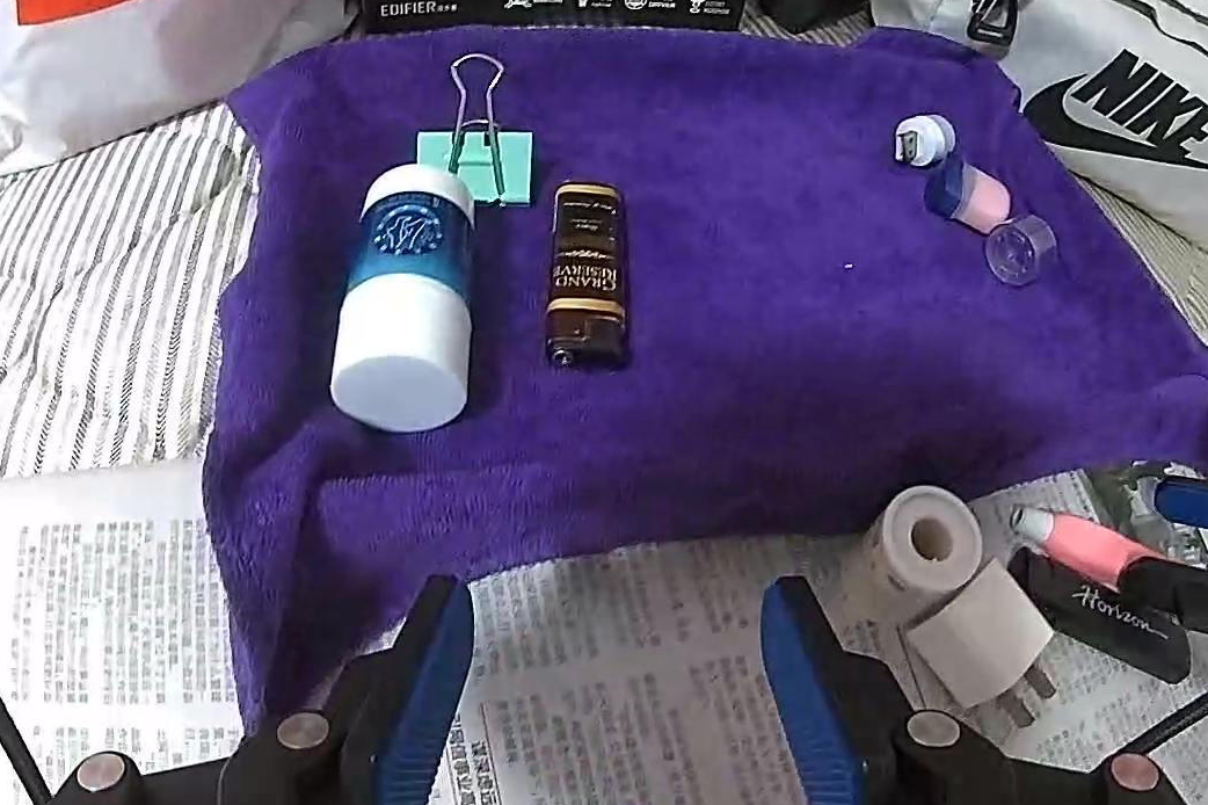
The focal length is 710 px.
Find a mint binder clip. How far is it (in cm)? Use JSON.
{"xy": [477, 160], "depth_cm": 23.8}
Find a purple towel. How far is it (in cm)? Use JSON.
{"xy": [746, 326], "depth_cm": 22.9}
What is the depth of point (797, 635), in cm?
9.9
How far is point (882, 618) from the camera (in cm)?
18.1
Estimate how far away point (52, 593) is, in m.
0.15
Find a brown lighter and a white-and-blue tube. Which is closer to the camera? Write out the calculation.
Brown lighter: pixel (587, 276), depth ≈ 21.7 cm
White-and-blue tube: pixel (404, 297), depth ≈ 17.3 cm
Comparison: 17.3 < 21.7
Closer: white-and-blue tube
